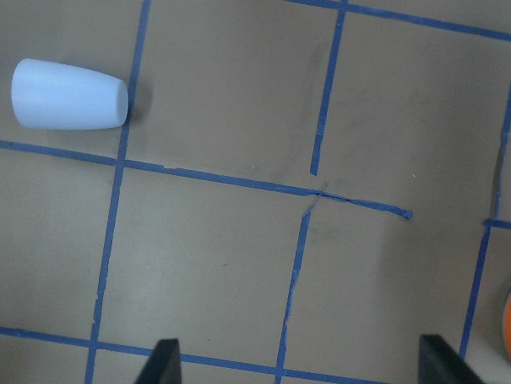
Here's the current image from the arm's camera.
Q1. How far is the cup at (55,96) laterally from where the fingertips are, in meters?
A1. Probably 0.246 m left.

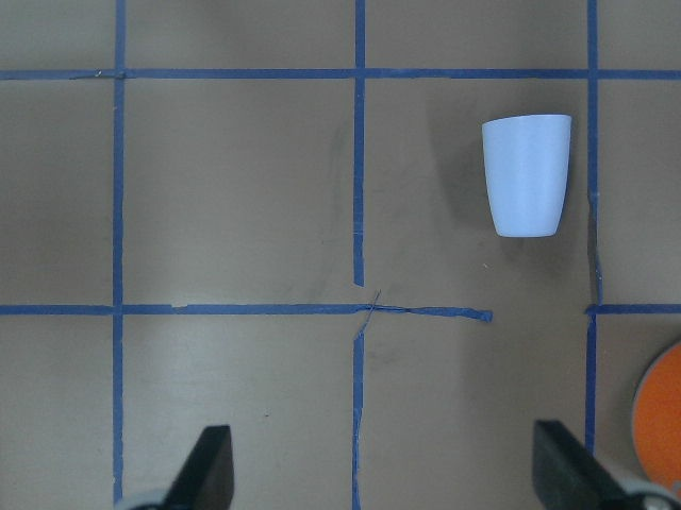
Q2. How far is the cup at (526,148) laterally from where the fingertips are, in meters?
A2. Probably 0.148 m right.

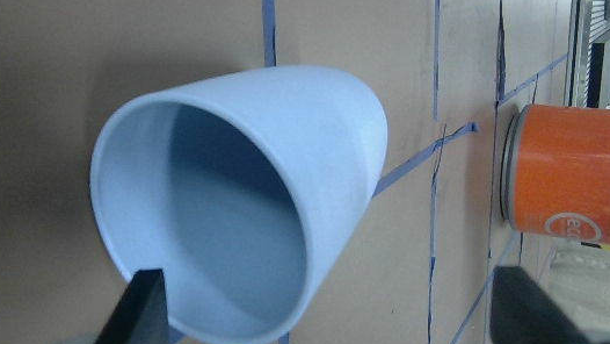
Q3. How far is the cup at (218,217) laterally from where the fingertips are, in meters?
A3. Probably 0.040 m left.

